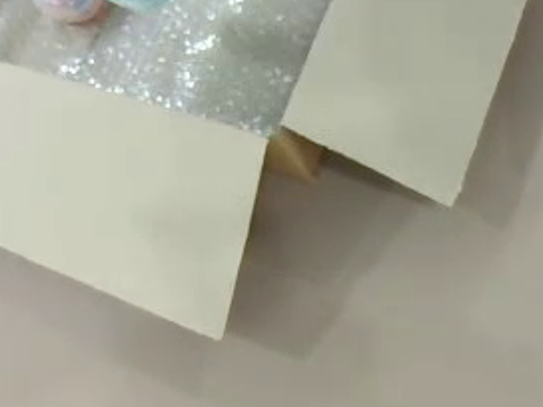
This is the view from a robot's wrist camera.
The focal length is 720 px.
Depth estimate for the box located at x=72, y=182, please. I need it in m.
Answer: 0.473 metres.
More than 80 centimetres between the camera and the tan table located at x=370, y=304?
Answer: No.
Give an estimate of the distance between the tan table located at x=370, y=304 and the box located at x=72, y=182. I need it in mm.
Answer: 215 millimetres.
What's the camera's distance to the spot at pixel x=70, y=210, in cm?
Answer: 47.5 centimetres.
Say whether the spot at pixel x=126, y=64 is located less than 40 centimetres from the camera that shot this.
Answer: No.
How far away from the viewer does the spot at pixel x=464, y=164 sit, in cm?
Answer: 43.6 centimetres.
